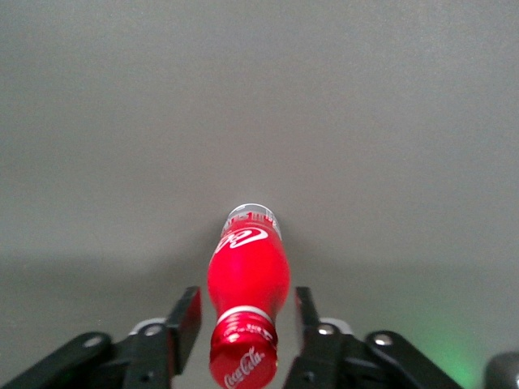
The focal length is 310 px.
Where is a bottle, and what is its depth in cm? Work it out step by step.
Pixel: (249, 271)
Opposite edges: (210, 296), (286, 296)
Span in the image = 286 − 210 = 76 px
Real span ≈ 4.0 cm
Distance = focal length × real span / span in the image = 310 × 4.0 / 76 = 16.3 cm
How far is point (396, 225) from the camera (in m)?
0.304
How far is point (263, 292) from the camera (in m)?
0.150
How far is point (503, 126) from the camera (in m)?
0.289
